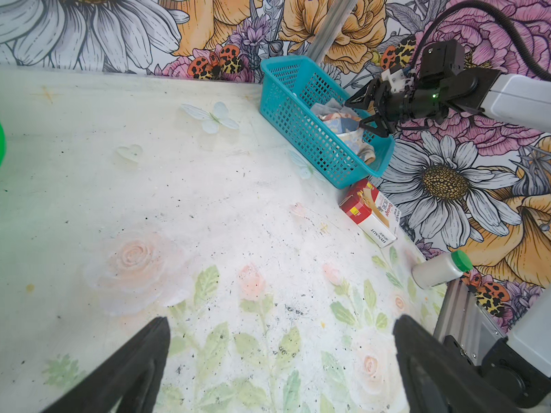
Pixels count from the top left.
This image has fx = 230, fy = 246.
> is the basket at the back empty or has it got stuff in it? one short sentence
It has some crumpled items in it.
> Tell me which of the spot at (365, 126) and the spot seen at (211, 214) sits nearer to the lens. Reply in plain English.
The nearer one is the spot seen at (211, 214).
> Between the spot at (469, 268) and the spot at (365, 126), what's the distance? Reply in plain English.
They're about 37.3 centimetres apart.
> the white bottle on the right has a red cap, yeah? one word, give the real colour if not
Green
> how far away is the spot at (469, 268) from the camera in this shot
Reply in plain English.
Somewhere near 45.1 centimetres.
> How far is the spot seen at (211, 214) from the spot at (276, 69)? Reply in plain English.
The distance is about 38.4 centimetres.
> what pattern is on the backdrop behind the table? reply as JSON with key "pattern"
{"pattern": "floral"}
